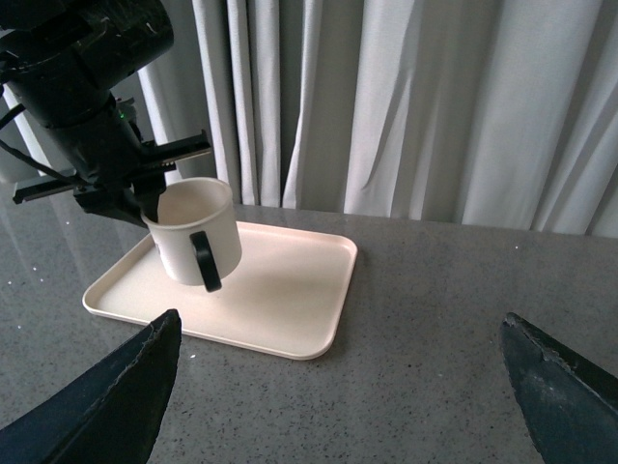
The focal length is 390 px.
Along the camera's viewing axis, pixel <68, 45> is 244 mm out.
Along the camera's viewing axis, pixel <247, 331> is 421 mm out.
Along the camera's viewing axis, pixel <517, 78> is 473 mm out.
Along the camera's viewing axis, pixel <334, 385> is 365 mm out.
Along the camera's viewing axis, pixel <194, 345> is 405 mm out.
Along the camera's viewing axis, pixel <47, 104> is 255 mm out.
